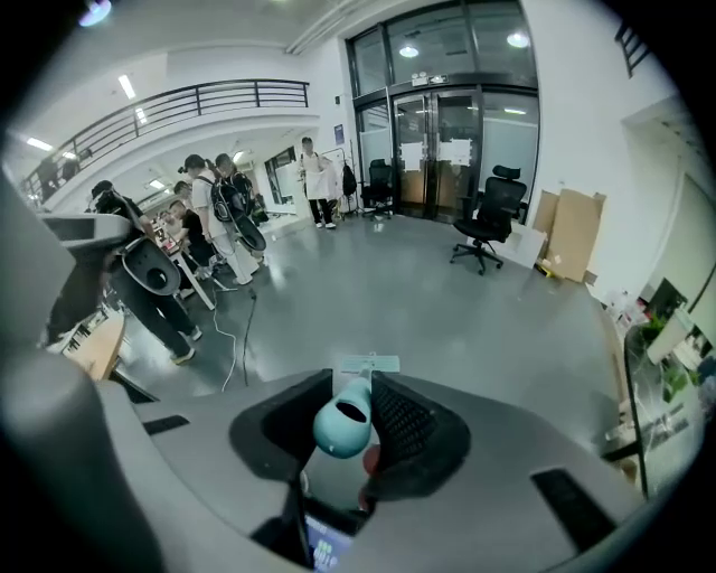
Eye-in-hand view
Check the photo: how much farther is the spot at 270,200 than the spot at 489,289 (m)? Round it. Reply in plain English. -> Depth difference is 3.0 m.
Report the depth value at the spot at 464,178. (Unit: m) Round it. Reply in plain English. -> Estimated at 2.2 m.
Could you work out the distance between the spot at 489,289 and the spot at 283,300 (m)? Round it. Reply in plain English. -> 1.9 m
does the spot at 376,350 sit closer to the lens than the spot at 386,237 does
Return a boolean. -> True
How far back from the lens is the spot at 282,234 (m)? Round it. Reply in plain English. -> Its depth is about 2.9 m.
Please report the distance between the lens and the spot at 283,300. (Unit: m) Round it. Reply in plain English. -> Approximately 1.4 m.
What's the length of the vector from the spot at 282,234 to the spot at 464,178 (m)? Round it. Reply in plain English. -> The distance is about 3.2 m.
